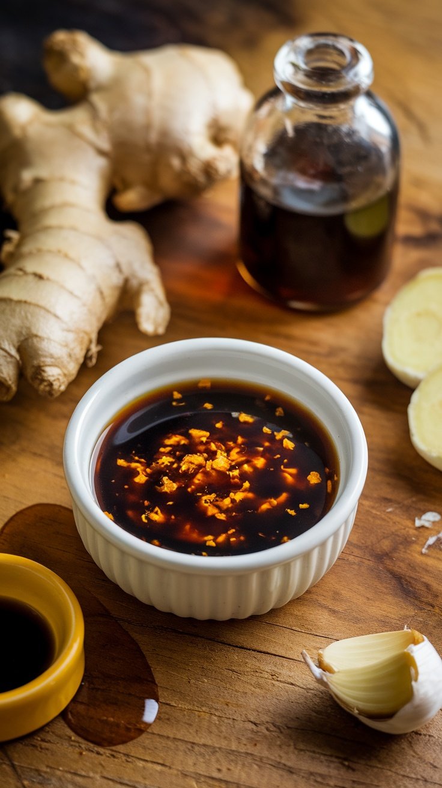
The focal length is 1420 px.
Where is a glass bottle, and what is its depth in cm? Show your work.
Pixel: (318, 179)
Endpoints: (311, 310), (328, 33)
Span in pixels = √((328 - 311)² + (310 - 33)²) = 278 px
Real span ≈ 10.0 cm
Distance = focal length · real span / span in pixels = 1420 · 10.0 / 278 = 51.1 cm
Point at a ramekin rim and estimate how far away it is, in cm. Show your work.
Pixel: (214, 562)
Endpoints: (63, 460), (363, 477)
Span in pixels = √((363 - 63)² + (477 - 460)²) = 300 px
Real span ≈ 8.7 cm
Distance = focal length · real span / span in pixels = 1420 · 8.7 / 300 = 41.2 cm
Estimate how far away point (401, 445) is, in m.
0.488
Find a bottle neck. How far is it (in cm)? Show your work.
Pixel: (323, 69)
Endpoints: (273, 70), (372, 68)
Span in pixels = √((372 - 273)² + (70 - 68)²) = 99 px
Real span ≈ 3.4 cm
Distance = focal length · real span / span in pixels = 1420 · 3.4 / 99 = 48.8 cm
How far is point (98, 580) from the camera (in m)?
0.442
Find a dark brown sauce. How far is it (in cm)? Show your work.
Pixel: (215, 469)
Endpoints: (92, 469), (336, 469)
Span in pixels = 336 - 92 = 244 px
Real span ≈ 7.5 cm
Distance = focal length · real span / span in pixels = 1420 · 7.5 / 244 = 43.6 cm
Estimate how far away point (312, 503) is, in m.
0.429
